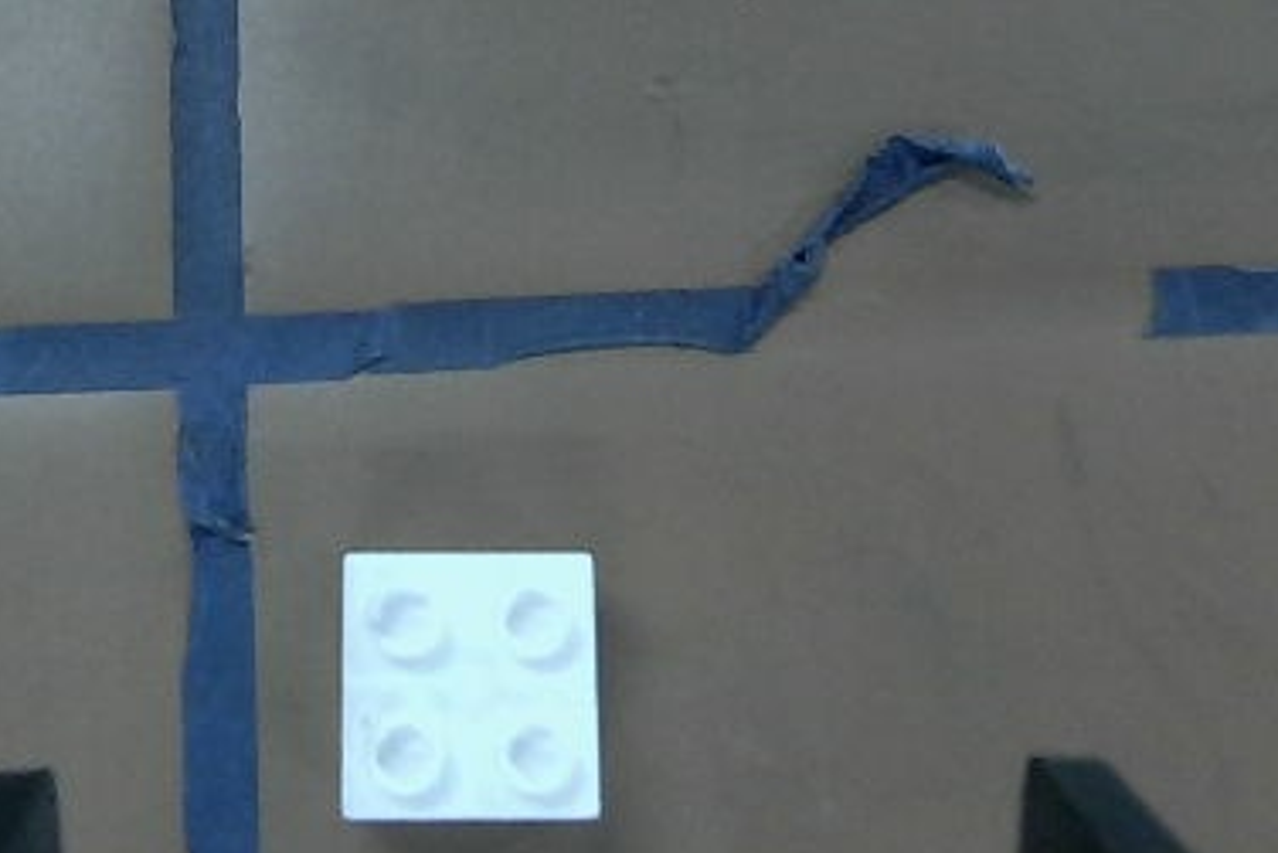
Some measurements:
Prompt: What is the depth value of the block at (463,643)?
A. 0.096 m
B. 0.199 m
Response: B

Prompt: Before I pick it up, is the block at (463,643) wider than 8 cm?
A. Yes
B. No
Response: B

